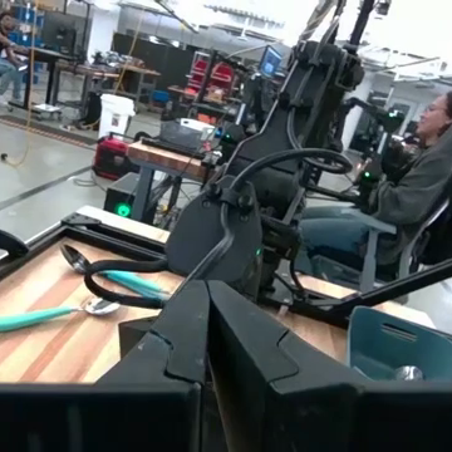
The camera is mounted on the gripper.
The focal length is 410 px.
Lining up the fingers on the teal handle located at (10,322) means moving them 20.5 cm to the left and 21.8 cm down.
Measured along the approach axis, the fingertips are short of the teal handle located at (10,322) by 32.6 cm.
